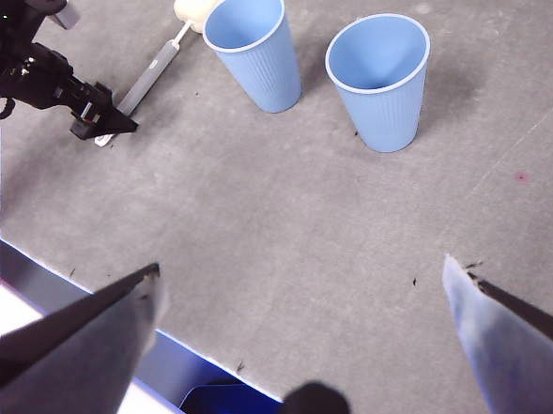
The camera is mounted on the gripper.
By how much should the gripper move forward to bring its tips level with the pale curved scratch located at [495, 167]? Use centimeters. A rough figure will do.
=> That'd be 25 centimeters.
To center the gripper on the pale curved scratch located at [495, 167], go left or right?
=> I'm going with right.
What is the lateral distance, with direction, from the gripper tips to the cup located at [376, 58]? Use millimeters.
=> Around 64 millimeters right.
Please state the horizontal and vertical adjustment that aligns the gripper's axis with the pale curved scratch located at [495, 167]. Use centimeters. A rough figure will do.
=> Move 17 centimeters right and 4 centimeters down.
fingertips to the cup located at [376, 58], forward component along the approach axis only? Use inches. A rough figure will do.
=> The cup located at [376, 58]: 11 inches.
